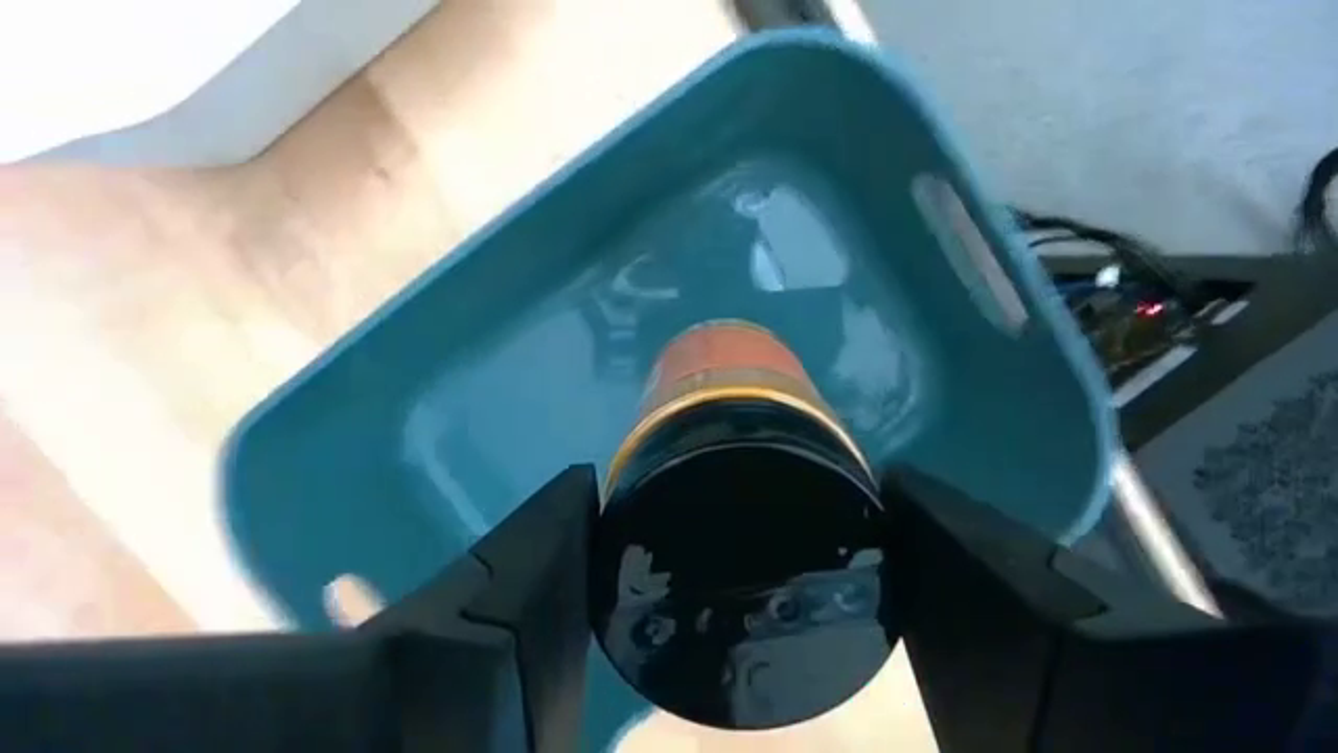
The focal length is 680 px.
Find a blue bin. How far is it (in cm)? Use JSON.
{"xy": [774, 206], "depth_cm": 22.1}
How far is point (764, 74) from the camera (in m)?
0.158
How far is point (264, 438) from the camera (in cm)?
17.2
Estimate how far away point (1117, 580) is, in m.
0.067
